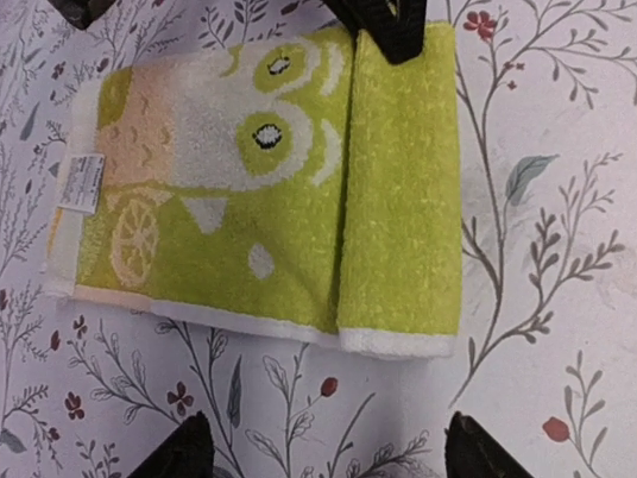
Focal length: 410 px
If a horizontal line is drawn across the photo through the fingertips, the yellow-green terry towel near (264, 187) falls above it.
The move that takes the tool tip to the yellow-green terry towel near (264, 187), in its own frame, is 0.9 in left, 1.6 in up and 2.9 in forward.
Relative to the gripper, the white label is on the left.
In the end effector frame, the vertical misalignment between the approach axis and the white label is 1.1 in up.
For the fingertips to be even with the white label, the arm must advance 4.6 in.
